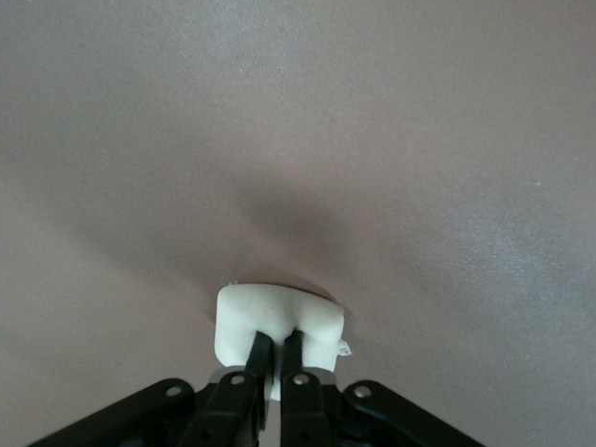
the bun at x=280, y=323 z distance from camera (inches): 6
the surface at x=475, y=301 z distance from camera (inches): 6
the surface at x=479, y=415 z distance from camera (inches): 7
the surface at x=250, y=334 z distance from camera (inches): 6
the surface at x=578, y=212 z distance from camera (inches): 6
